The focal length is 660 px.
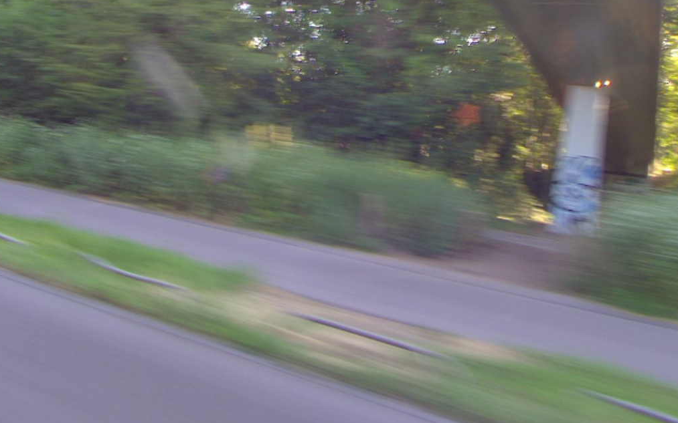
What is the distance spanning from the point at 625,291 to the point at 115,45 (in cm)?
1080

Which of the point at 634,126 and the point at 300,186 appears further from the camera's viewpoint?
the point at 634,126

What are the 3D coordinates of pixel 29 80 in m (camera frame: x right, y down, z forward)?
(-8.06, -3.28, 16.70)

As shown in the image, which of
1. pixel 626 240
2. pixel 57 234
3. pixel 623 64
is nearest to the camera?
pixel 57 234

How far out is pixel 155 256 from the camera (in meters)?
7.81

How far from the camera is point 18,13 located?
49.9ft

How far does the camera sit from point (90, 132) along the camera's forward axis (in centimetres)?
1373

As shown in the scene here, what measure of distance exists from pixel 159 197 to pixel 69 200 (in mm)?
1720

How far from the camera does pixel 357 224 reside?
10.6 m

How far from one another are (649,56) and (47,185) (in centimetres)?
1616

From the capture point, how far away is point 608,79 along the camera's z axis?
768 inches

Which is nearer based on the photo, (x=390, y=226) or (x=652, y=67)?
(x=390, y=226)

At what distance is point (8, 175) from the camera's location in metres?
14.1

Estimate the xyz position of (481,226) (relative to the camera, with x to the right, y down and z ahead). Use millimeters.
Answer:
(3033, 302, 14328)

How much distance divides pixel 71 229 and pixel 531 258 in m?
8.60

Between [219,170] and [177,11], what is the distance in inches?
167

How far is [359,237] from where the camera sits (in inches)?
411

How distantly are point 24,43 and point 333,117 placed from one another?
10239 millimetres

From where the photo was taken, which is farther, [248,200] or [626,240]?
[248,200]

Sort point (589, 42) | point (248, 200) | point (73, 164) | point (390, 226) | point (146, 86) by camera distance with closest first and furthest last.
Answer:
point (390, 226) < point (248, 200) < point (73, 164) < point (146, 86) < point (589, 42)

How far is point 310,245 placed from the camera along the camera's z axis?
33.6ft

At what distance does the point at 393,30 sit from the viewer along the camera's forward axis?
74.6ft

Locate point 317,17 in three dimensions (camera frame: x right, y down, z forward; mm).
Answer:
(-708, -6146, 21315)
